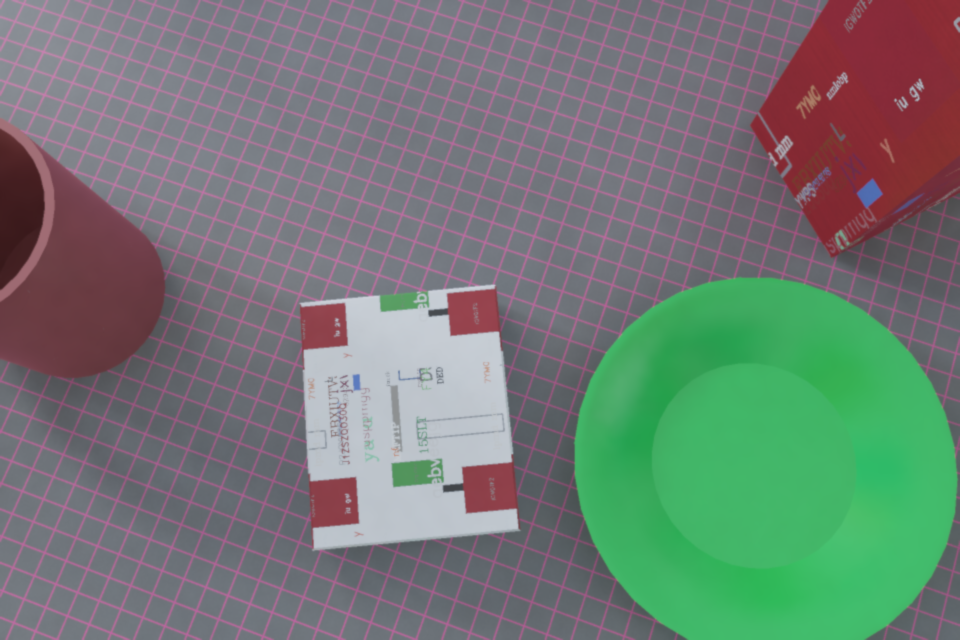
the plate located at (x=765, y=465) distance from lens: 37 centimeters
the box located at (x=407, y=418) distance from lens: 35 centimeters
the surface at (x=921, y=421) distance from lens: 36 centimeters
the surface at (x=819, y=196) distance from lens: 37 centimeters
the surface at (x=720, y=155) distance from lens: 40 centimeters
